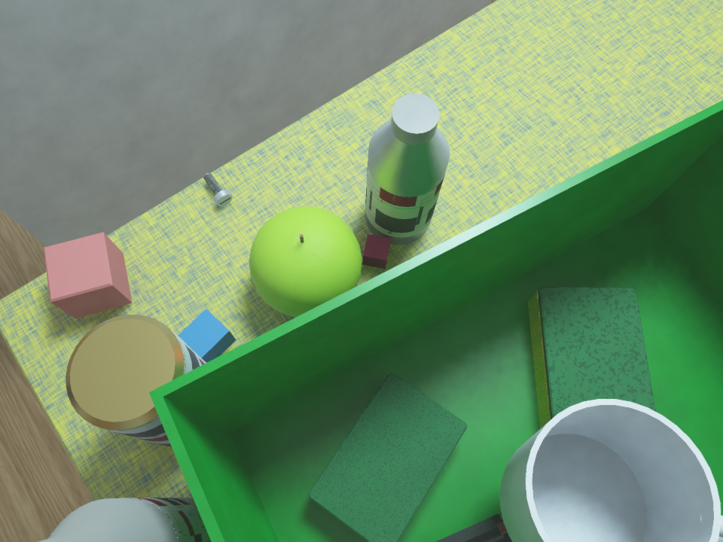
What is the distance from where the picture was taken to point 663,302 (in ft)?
1.565

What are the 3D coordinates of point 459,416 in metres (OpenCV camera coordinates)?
(0.073, 0.109, 0.441)

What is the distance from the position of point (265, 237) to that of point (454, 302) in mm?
146

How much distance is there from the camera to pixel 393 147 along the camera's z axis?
0.387 meters

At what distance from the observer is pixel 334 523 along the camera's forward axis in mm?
413

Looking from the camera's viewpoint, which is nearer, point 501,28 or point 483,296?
point 483,296

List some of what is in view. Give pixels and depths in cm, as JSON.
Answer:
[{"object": "sponge", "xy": [587, 348], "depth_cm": 42.8}, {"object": "can", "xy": [126, 374], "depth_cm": 32.9}]

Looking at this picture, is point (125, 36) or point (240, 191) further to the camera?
point (125, 36)

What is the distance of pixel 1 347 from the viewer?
4.134 feet

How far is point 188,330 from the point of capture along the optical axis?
1.428ft

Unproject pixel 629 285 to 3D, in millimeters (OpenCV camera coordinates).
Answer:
(219, 12, 481)

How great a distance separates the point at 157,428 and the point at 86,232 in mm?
683

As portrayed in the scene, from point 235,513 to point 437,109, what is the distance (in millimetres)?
263

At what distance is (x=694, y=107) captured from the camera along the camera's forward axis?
549 mm

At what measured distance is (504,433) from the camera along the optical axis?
437 millimetres

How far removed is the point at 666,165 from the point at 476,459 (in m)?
0.245

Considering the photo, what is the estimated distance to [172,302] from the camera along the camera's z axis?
18.56 inches

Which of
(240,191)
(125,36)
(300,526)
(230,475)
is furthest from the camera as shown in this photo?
(125,36)
